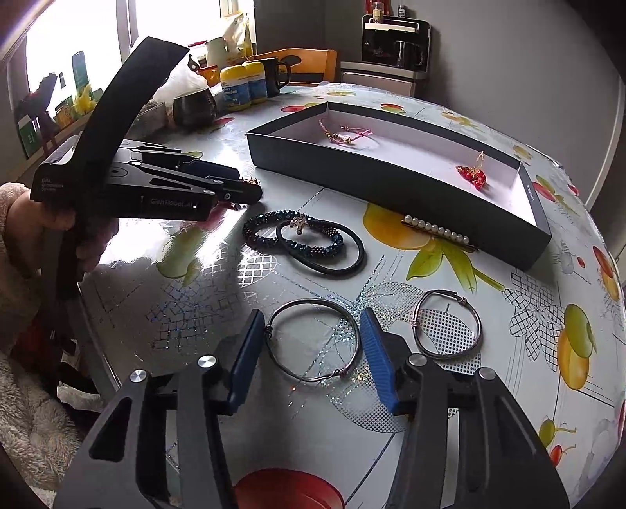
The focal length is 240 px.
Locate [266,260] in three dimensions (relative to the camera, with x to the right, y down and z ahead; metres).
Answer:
(-0.029, 0.002, 0.159)

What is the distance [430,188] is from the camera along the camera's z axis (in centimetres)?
15.5

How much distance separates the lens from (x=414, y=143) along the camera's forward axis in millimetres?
279

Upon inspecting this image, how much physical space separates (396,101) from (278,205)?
52.1 cm

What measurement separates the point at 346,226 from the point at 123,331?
0.582ft

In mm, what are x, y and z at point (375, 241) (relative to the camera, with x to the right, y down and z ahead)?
(47, -11, 168)

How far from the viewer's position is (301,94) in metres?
0.53

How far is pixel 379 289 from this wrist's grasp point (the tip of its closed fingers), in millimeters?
45

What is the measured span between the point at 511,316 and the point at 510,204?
0.16m

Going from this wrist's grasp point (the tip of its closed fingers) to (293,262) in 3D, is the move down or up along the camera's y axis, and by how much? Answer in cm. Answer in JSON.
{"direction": "up", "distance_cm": 3.3}

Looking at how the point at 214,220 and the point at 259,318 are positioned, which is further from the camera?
the point at 214,220

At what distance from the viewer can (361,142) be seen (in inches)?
11.14

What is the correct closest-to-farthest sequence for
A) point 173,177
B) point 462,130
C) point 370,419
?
point 370,419 < point 173,177 < point 462,130

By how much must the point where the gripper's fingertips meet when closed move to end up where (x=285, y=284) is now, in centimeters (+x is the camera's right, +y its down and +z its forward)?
(-1.6, -2.0, 1.6)

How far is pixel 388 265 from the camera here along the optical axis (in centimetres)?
15.3

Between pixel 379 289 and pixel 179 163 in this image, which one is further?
pixel 179 163

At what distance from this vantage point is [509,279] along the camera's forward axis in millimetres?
137

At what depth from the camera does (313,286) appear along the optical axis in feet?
0.47

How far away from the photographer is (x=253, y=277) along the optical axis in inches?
5.89

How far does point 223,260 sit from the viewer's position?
0.16 m

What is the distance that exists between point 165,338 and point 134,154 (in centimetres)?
13.2

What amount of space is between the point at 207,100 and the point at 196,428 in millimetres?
480

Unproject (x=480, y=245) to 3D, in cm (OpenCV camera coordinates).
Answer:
(13.5, -0.9, 15.6)

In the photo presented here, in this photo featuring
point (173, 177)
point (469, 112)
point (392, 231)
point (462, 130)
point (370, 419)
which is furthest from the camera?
point (469, 112)

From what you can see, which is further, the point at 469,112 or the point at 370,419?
the point at 469,112

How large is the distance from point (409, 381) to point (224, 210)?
0.19m

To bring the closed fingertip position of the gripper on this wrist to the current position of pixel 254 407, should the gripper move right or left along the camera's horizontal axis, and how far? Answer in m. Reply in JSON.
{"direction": "left", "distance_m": 0.028}
